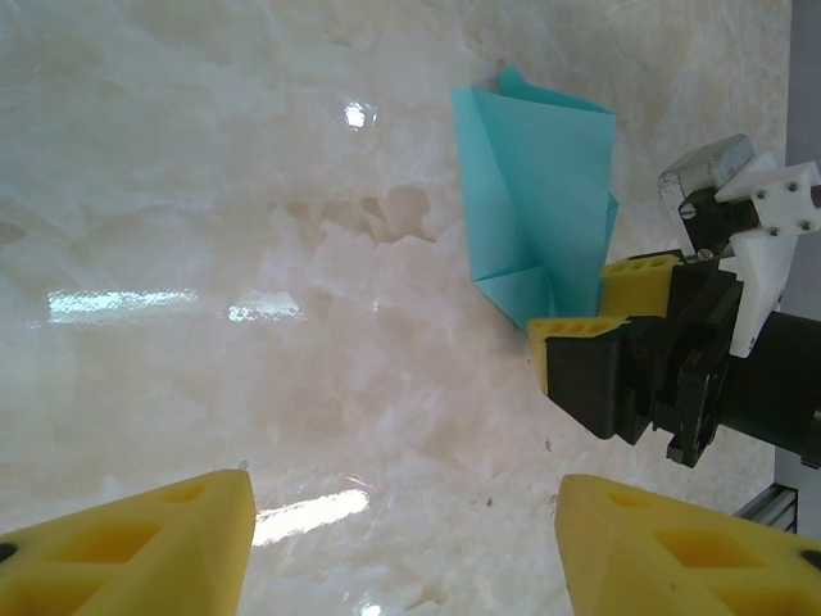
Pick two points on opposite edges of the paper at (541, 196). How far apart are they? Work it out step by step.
Actual size ≈ 7.7 cm
Edges: (464, 205), (609, 190)
Size in the image = √((609 − 464)² + (205 − 190)²) = 146 px
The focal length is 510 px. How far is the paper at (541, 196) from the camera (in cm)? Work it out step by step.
Distance from the camera = focal length × actual size ÷ size in the image = 510 × 7.7 ÷ 146 = 26.9 cm
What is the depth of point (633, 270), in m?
0.27
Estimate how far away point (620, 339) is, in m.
0.21
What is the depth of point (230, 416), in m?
0.19
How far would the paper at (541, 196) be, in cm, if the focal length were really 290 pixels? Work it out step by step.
Distance from the camera = focal length × actual size ÷ size in the image = 290 × 7.7 ÷ 146 = 15.3 cm
